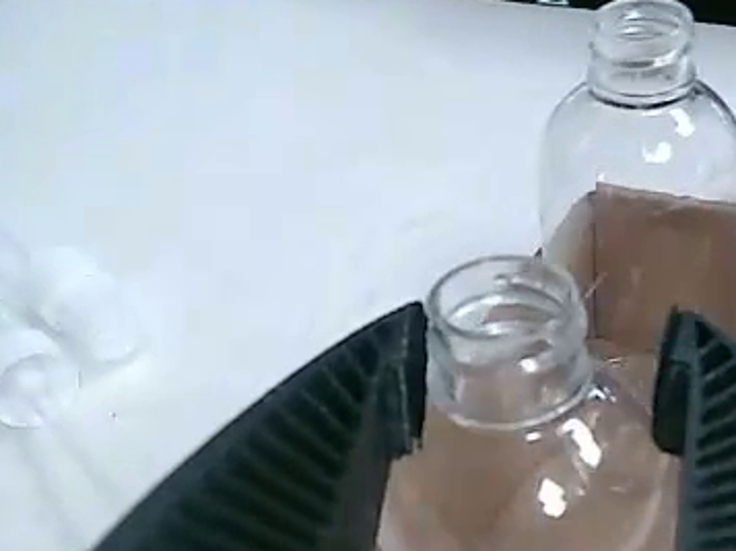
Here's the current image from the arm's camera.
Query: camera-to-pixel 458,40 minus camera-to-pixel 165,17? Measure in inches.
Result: -2.6 inches
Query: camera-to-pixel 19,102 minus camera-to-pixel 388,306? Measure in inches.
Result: 5.6 inches
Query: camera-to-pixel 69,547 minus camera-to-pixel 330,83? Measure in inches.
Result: -6.5 inches
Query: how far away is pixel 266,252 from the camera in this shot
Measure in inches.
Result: 12.7 inches
